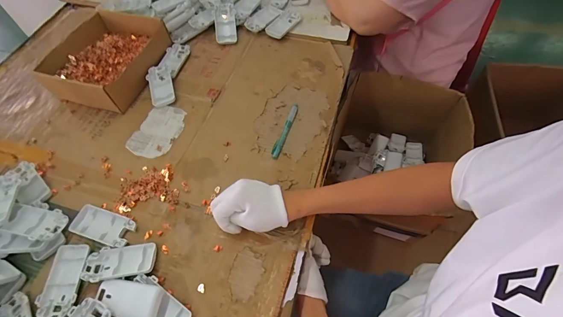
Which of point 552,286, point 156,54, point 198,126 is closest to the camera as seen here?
point 552,286

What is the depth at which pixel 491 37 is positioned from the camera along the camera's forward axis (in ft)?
4.964

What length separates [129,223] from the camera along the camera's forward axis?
0.460 meters

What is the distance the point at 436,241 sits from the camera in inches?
29.53

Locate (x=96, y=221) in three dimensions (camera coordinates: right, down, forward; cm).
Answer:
(-27.9, 9.5, 46.3)

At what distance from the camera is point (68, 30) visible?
0.746 meters

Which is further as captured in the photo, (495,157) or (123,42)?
(123,42)

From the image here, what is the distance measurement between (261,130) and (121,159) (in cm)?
25.0

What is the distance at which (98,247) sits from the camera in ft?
1.464

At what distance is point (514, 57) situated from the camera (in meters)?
1.563

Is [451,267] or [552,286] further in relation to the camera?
[451,267]

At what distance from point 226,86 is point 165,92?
11.8 centimetres

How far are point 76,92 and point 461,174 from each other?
643 mm

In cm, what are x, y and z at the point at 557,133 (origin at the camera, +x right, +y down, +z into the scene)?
(25.7, -2.3, 28.6)

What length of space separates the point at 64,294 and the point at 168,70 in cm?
41.7

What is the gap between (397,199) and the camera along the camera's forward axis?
43.4cm

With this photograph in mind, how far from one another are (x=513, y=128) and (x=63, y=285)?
1.551m

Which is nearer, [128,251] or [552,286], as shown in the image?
[552,286]

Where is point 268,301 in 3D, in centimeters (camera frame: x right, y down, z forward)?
(-1.7, 19.2, 41.2)

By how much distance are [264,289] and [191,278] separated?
0.341 feet

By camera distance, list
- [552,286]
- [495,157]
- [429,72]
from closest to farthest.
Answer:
1. [552,286]
2. [495,157]
3. [429,72]

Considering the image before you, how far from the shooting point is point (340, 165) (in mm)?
895

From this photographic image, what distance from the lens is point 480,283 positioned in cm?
28.4
